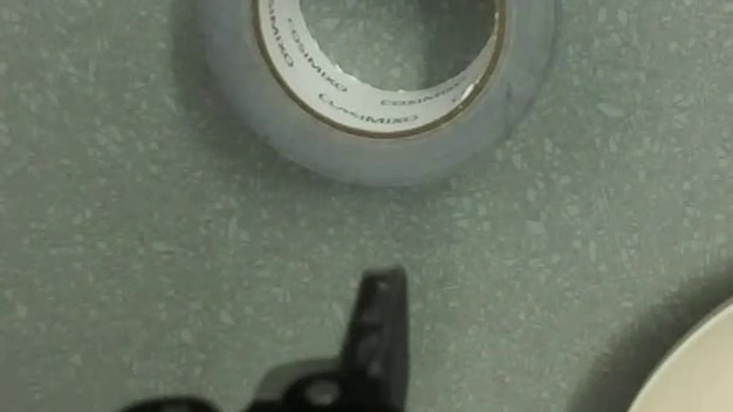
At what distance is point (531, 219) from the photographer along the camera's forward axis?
350mm

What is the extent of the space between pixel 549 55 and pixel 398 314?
0.153 meters

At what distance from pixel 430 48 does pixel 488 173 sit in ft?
0.184

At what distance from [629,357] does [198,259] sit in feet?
0.633

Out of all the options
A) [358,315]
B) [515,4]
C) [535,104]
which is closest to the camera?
[358,315]

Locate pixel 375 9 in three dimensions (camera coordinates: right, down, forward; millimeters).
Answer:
(4, -75, 328)

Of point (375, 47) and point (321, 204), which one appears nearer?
point (375, 47)

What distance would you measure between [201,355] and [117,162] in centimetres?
9.8

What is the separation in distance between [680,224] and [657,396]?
0.241 ft

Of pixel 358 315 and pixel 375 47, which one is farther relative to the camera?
pixel 375 47

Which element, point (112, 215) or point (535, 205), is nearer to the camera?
point (535, 205)

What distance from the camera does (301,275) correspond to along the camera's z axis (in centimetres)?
38.0

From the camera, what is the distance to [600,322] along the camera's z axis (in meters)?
0.363

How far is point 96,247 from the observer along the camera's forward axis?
0.389 meters

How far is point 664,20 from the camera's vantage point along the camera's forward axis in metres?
0.309

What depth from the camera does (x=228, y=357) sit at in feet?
1.324

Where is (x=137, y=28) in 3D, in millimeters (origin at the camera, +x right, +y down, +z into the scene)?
(-88, -69, 346)

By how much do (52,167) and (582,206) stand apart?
0.221m

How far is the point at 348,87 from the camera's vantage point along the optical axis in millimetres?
328

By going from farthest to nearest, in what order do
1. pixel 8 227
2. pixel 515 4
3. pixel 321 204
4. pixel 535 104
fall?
pixel 8 227, pixel 321 204, pixel 535 104, pixel 515 4

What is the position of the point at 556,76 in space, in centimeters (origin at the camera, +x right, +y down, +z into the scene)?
(7.3, -5.0, 32.5)

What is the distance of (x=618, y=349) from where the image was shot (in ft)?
1.201

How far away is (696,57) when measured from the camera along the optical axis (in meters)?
0.312
